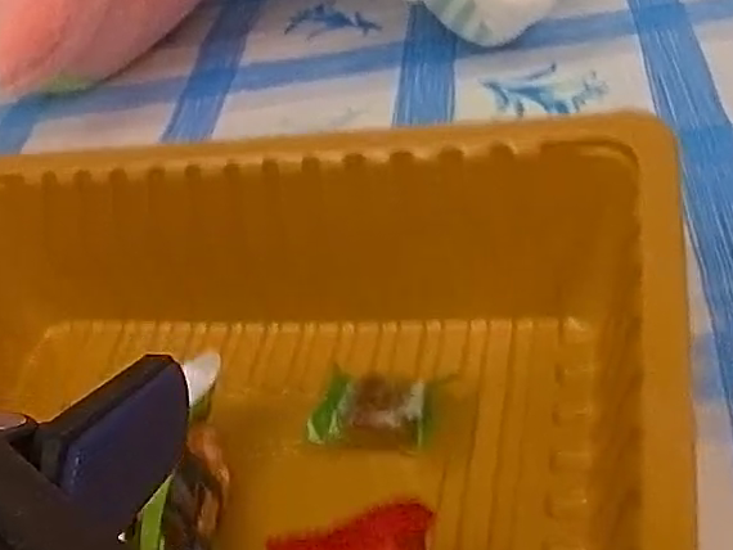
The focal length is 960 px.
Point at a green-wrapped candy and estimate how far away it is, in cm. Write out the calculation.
Position in the image: (377, 408)
Edge pixels: (313, 405), (438, 422)
Span in the image = √((438 - 313)² + (422 - 405)²) = 126 px
Actual span ≈ 3.9 cm
Distance = focal length × actual span / span in the image = 960 × 3.9 / 126 = 29.7 cm
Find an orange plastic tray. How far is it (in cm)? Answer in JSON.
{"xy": [319, 144], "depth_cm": 30.6}
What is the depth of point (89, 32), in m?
0.447
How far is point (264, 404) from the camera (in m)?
0.308
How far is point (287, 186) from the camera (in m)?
0.308
